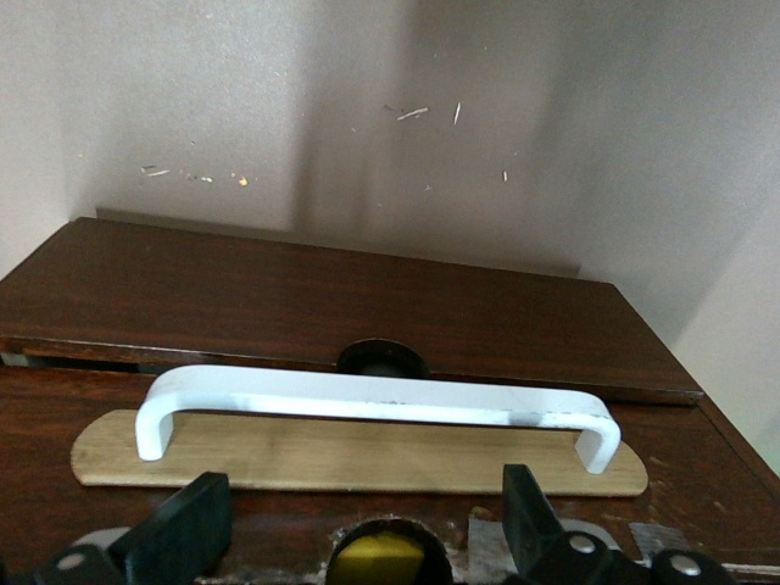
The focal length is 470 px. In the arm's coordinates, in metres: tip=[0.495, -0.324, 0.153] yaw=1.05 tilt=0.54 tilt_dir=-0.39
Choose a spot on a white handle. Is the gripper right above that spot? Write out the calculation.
White handle: pixel (188, 386)
Going straight down, the gripper lands at: (364, 476)
Gap right in the image ≈ -0.048 m
Gap up in the image ≈ 0.047 m
Image right, in the arm's axes = (cos(yaw), sin(yaw)) = (cos(1.05), sin(1.05)) = (0.498, 0.867)
Image up, in the arm's axes = (-sin(yaw), cos(yaw)) = (-0.867, 0.498)
Move = gap right · image right + gap up · image up = -0.048 · (0.498, 0.867) + 0.047 · (-0.867, 0.498) = (-0.065, -0.018) m
Target = tip + move = (0.495, -0.324) + (-0.065, -0.018) = (0.430, -0.342) m
Distance to move = √((-0.065)² + (-0.018)²) = 0.067 m
Lined up (within 0.02 m)? 0.067 ≥ 0.02, so no
